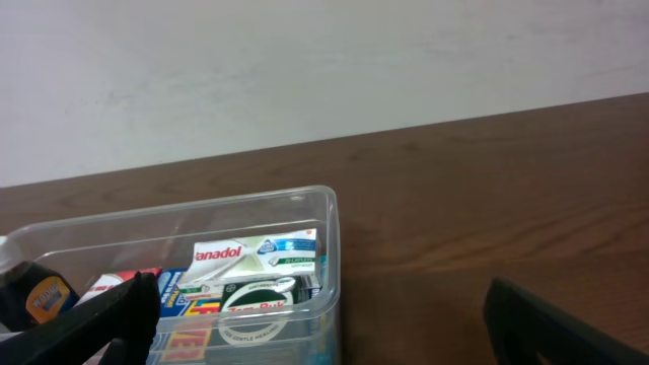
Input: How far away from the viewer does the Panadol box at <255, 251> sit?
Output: Approx. 281 millimeters.
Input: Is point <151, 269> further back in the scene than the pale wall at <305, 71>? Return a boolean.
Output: False
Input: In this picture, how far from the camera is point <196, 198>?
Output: Approx. 513 millimeters.
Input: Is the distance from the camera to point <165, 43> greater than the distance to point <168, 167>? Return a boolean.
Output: False
